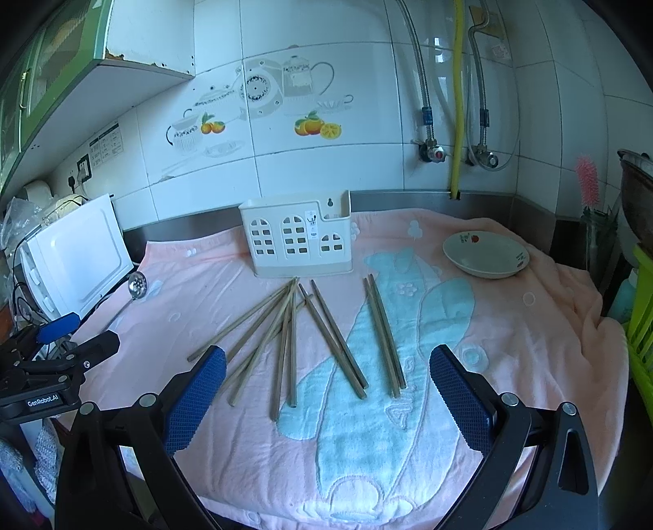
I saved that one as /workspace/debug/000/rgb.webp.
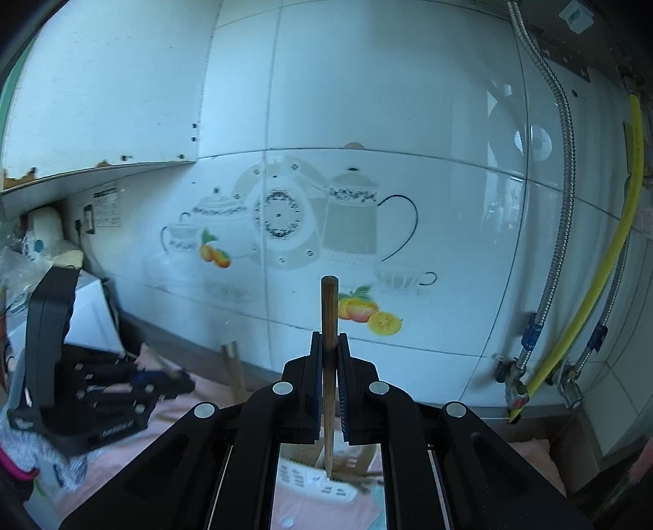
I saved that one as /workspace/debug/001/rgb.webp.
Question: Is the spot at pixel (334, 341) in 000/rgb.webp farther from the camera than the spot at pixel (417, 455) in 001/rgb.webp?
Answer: yes

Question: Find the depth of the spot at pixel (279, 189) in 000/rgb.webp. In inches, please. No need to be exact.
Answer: 21

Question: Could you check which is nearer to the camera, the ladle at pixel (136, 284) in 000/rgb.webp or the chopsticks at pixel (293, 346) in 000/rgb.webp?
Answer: chopsticks

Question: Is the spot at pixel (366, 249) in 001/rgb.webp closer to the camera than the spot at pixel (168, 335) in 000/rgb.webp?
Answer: yes

